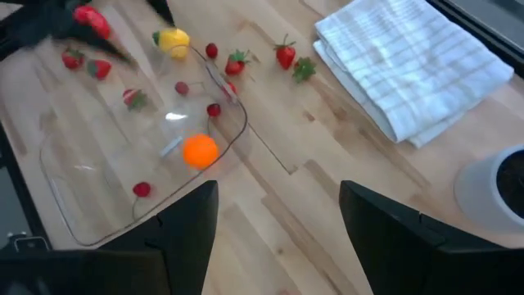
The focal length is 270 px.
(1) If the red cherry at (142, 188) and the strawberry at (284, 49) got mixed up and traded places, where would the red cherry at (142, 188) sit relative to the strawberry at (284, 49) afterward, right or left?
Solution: right
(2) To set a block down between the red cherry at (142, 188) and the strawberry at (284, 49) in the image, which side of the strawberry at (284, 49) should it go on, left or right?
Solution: left
